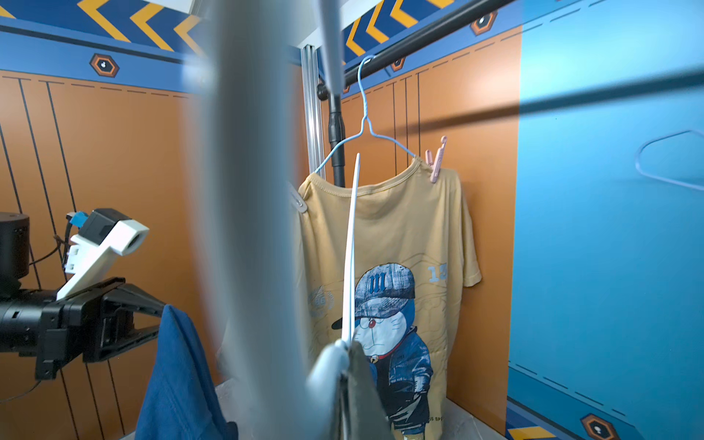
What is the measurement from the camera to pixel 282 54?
41mm

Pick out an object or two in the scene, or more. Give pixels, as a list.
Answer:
- white hanger (351, 248)

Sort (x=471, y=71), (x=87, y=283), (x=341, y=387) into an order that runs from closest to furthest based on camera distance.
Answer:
1. (x=341, y=387)
2. (x=87, y=283)
3. (x=471, y=71)

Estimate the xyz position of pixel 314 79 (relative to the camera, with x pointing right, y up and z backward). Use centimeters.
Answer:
(-10.3, 43.5, -84.8)

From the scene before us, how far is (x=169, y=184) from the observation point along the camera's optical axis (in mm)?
629

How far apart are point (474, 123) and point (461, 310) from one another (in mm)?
389

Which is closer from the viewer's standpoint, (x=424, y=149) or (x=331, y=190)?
(x=331, y=190)

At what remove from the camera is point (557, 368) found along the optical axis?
450 millimetres

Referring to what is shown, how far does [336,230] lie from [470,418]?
0.55 metres

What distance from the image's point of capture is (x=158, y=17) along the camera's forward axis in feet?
1.93

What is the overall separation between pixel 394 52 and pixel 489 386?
654 millimetres

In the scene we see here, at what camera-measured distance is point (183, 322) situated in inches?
10.98

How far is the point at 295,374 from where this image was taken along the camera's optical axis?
0.05 metres

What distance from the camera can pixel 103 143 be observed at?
54.6cm

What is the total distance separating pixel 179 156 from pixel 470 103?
0.70 meters

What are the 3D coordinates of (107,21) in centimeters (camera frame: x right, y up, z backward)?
(-51.6, 39.1, -53.4)

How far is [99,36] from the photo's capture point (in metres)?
0.53

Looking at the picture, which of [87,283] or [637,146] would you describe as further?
[637,146]
